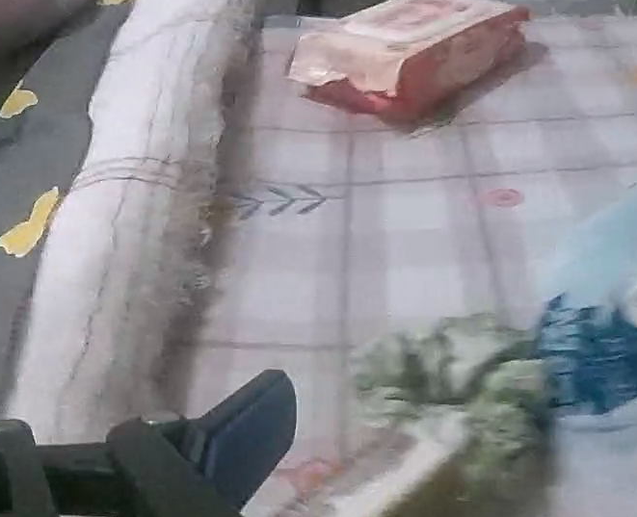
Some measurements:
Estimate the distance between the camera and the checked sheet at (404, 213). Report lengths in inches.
~16.3 inches.
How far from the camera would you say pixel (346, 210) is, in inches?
~16.6 inches.
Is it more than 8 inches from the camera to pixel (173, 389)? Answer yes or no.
Yes.
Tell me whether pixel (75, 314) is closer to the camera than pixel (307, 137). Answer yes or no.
Yes.
